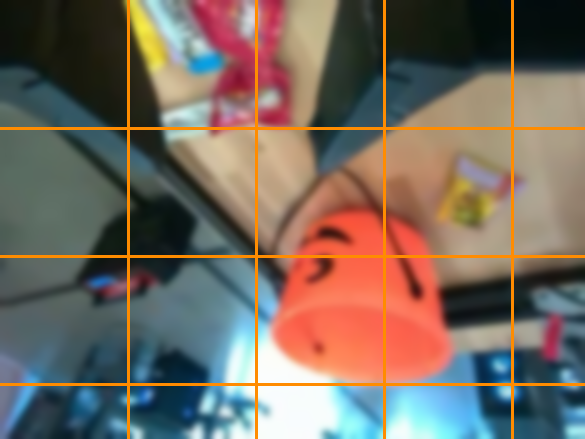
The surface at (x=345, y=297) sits 33.3 centimeters from the camera.
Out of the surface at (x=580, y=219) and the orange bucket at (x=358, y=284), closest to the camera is the orange bucket at (x=358, y=284).
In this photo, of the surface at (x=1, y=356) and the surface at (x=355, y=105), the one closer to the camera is the surface at (x=355, y=105).
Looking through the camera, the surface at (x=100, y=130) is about 7.6 centimeters away.
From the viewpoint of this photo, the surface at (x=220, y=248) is 194.9 centimeters away.
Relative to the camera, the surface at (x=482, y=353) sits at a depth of 192.3 centimeters.
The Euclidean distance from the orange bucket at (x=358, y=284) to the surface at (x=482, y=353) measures 188.7 centimeters.
